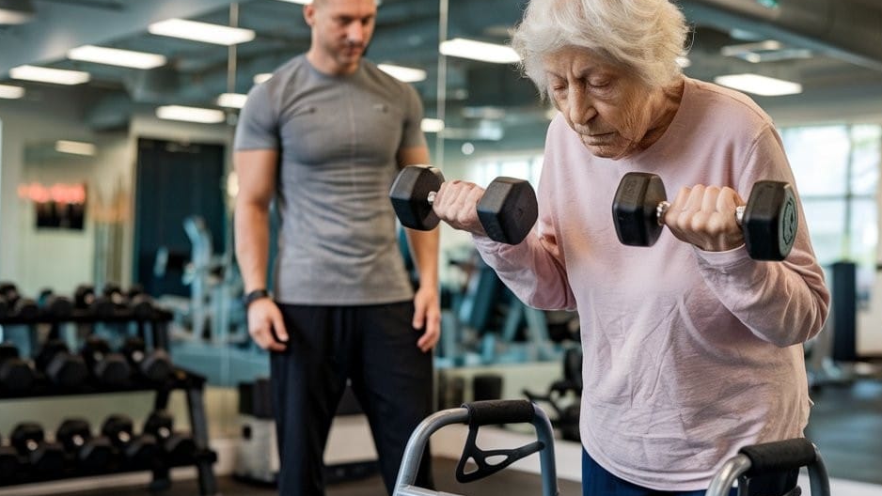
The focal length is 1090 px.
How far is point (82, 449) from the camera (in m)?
3.605
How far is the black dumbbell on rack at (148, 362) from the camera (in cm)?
379.9
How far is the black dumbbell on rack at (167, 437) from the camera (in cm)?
376.5
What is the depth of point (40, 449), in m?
3.518
